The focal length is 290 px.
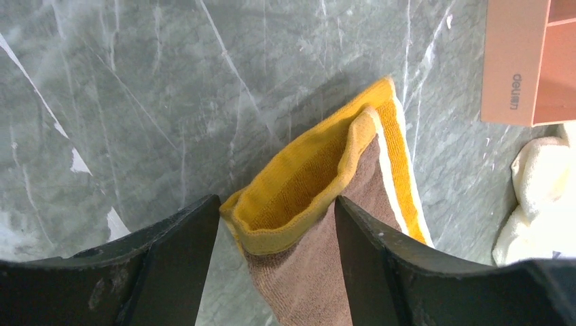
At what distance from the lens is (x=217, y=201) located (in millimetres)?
146

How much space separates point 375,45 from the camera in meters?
0.187

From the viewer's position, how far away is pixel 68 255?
0.122 metres

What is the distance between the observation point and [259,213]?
0.497 feet

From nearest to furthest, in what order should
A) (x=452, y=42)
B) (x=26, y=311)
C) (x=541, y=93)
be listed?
1. (x=26, y=311)
2. (x=452, y=42)
3. (x=541, y=93)

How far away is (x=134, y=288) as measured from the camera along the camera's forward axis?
0.228 feet

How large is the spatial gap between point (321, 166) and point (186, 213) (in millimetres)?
82

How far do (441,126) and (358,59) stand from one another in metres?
0.116

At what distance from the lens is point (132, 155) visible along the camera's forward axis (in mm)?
126

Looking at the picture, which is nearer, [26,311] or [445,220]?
[26,311]

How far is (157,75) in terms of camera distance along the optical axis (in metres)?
0.124

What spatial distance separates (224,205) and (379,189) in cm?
10.1

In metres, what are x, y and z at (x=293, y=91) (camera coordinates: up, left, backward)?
(0.041, -0.003, -0.162)

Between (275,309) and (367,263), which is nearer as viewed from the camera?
(367,263)

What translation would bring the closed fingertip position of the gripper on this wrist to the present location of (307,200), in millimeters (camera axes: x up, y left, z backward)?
(-3, -18, -17)

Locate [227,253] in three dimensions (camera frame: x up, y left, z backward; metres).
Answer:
(-0.050, 0.033, -0.164)

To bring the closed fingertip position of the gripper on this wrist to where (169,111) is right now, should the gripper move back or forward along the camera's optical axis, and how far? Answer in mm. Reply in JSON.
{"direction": "back", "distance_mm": 19}

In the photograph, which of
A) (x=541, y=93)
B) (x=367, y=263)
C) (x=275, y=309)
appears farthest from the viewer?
(x=541, y=93)

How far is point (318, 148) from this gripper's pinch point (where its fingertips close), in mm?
38

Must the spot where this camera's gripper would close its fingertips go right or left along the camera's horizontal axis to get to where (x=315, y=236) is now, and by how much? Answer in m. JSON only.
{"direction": "right", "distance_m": 0.022}

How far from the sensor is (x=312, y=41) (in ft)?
0.528

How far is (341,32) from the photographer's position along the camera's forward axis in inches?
6.70

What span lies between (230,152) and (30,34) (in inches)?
3.43

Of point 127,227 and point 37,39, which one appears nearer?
point 37,39

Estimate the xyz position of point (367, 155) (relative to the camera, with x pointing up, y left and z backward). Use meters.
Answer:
(0.006, -0.046, -0.169)

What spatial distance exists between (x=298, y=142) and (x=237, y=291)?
0.315ft

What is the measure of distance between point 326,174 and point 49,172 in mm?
127
